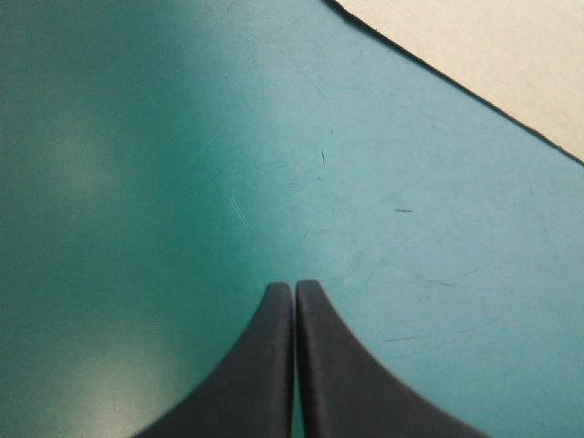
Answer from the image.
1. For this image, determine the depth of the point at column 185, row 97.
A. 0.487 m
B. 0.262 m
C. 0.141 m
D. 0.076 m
B. 0.262 m
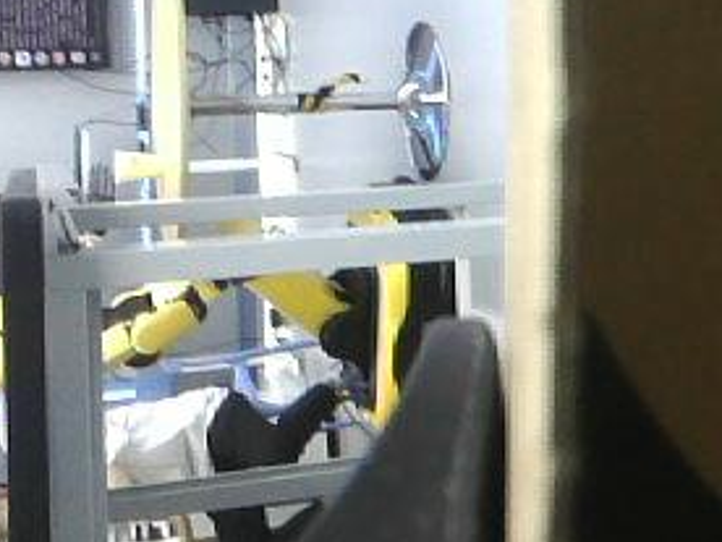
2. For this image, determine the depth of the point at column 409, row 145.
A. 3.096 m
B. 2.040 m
A. 3.096 m
